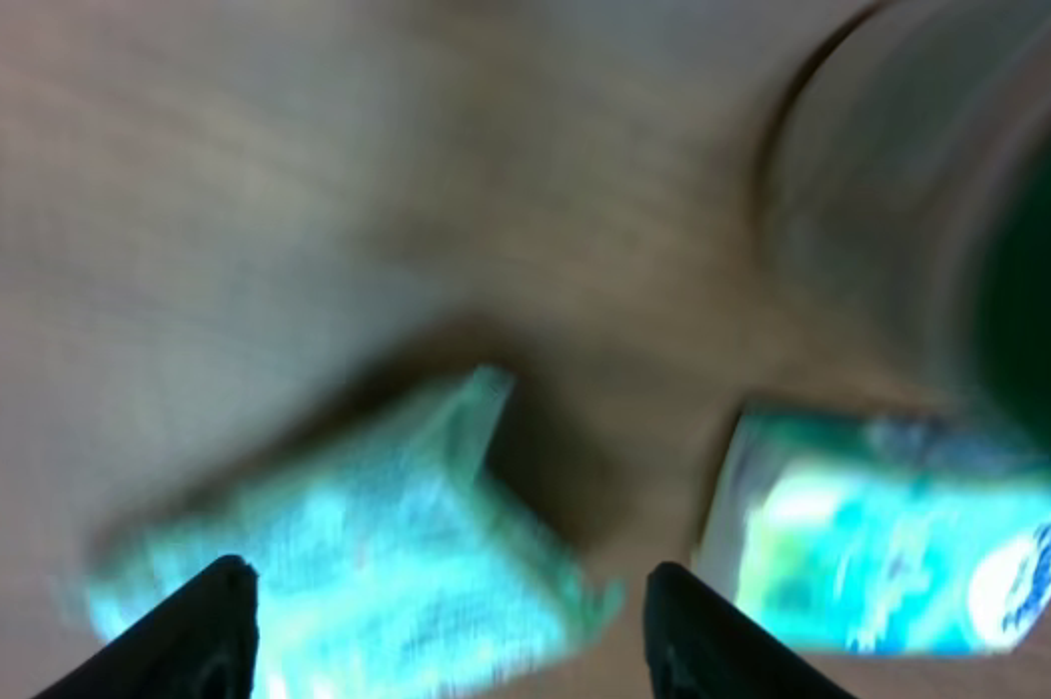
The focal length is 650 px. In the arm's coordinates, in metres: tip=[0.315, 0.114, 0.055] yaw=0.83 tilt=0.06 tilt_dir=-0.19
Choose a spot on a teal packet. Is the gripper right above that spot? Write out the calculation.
Teal packet: pixel (898, 526)
Going straight down, the gripper lands at: (460, 396)
Error right in the image ≈ 0.103 m
Error up in the image ≈ -0.032 m
Image right, in the arm's axes = (cos(yaw), sin(yaw)) = (cos(0.83), sin(0.83)) = (0.675, 0.738)
Image up, in the arm's axes = (-sin(yaw), cos(yaw)) = (-0.738, 0.675)
Move = error right × image right + error up × image up = 0.103 × (0.675, 0.738) + (-0.032) × (-0.738, 0.675) = (0.093, 0.054) m
Target = tip + move = (0.315, 0.114) + (0.093, 0.054) = (0.408, 0.168) m
Length of the move = √(0.093² + 0.054²) = 0.108 m
Lined up (within 0.02 m)? 0.108 ≥ 0.02, so no
